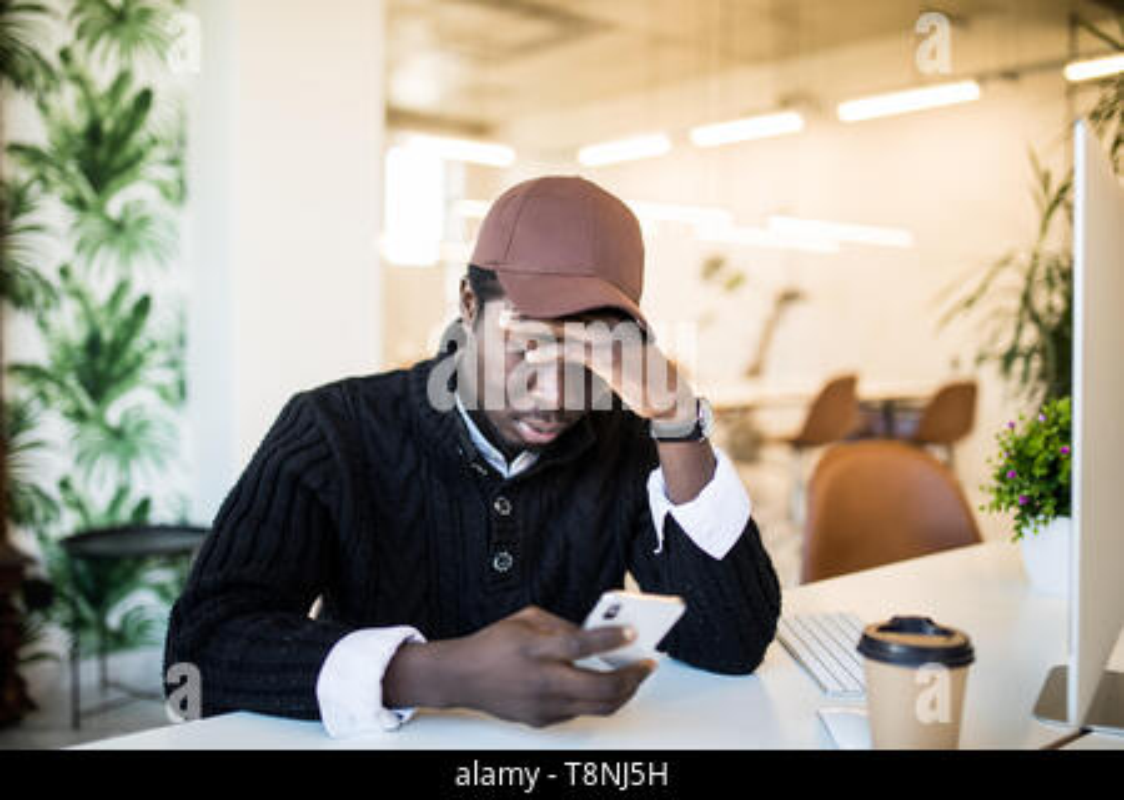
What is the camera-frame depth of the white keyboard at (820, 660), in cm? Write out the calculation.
Edges: (776, 634), (861, 634)
Actual size across the view ≈ 10.9 cm
Apparent size = 861 − 776 = 85 px
Focal length ≈ 990 px
Depth = focal length × actual size / apparent size = 990 × 10.9 / 85 = 127.0 cm
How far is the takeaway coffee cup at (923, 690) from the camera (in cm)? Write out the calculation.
Edges: (915, 615), (915, 749)
Actual size across the view ≈ 11.5 cm
Apparent size = 749 − 615 = 134 px
Depth = focal length × actual size / apparent size = 990 × 11.5 / 134 = 85.0 cm
